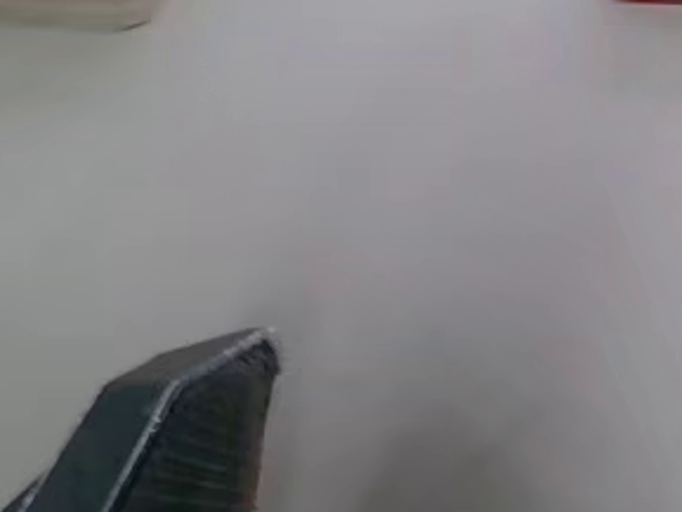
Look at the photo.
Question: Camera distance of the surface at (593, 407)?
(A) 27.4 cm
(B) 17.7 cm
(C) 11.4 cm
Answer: (C) 11.4 cm

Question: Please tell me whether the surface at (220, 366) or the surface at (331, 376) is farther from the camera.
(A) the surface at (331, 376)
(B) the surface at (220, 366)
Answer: (A) the surface at (331, 376)

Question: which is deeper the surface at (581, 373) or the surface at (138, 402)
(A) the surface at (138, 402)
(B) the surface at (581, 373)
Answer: (B) the surface at (581, 373)

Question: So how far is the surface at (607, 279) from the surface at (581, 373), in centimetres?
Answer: 1.6 cm

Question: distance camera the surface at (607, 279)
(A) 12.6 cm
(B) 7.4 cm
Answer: (A) 12.6 cm

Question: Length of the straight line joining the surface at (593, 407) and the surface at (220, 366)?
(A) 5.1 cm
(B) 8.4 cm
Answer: (A) 5.1 cm

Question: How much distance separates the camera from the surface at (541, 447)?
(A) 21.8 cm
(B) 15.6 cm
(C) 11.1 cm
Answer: (C) 11.1 cm

